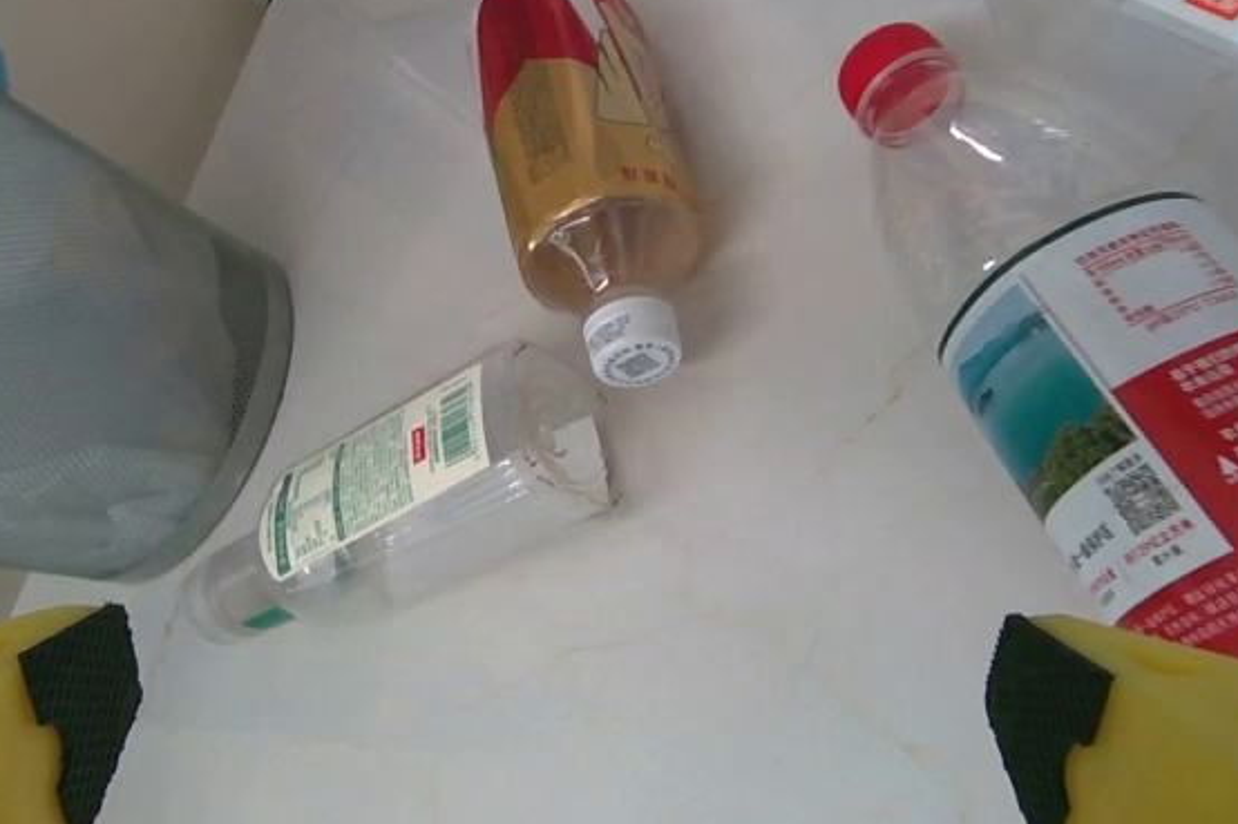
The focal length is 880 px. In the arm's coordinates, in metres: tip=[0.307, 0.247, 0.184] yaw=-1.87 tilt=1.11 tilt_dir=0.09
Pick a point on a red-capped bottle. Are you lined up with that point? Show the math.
Red-capped bottle: pixel (1093, 409)
Spot straight below the gripper: (984, 757)
Offset right in the picture ≈ 0.048 m
Offset up in the picture ≈ 0.059 m
Picture right, in the arm's axes = (cos(yaw), sin(yaw)) = (cos(-1.87), sin(-1.87)) = (-0.295, -0.956)
Picture up, in the arm's axes = (-sin(yaw), cos(yaw)) = (0.956, -0.295)
Move = offset right * picture right + offset up * picture up = 0.048 * (-0.295, -0.956) + 0.059 * (0.956, -0.295) = (0.042, -0.063) m
Target = tip + move = (0.307, 0.247) + (0.042, -0.063) = (0.349, 0.184) m
Distance to move = sqrt(0.042^2 + (-0.063)^2) = 0.076 m
Lined up (within 0.02 m)? 0.076 >= 0.02, so no
